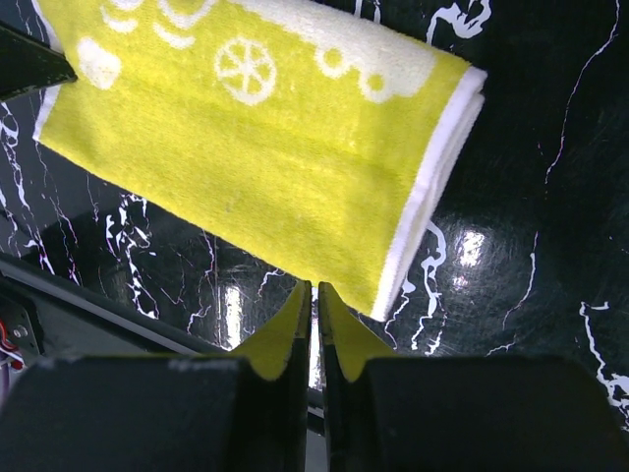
[request] Which of pixel column 33, row 80 and pixel column 401, row 236 is at the greater distance from the camera?
[reply] Pixel column 33, row 80
[request] which one is more distant pixel column 556, row 139 or pixel column 117, row 201
[reply] Pixel column 117, row 201
[request] Along the viewing direction, how far away is pixel column 462, row 143?
[reply] 16.4 cm
